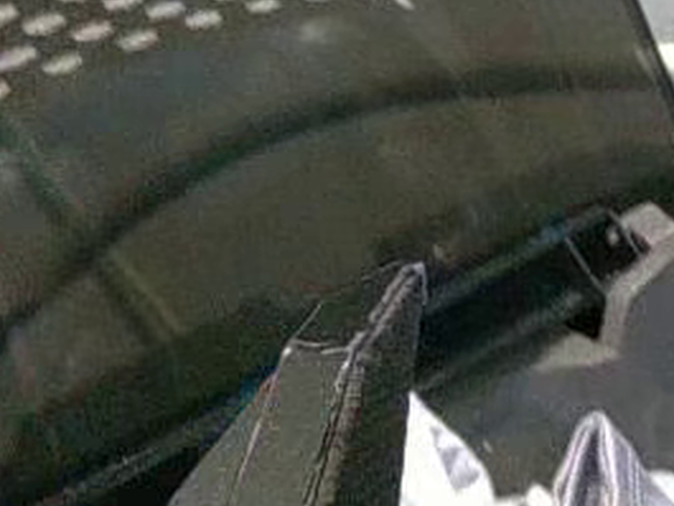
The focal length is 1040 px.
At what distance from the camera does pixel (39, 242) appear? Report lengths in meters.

about 0.364 m

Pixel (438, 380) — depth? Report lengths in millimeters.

about 382 mm

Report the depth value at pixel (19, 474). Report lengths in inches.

about 15.0 in

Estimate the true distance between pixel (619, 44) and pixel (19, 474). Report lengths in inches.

about 10.4 in

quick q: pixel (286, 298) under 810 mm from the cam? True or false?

true

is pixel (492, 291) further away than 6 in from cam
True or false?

true

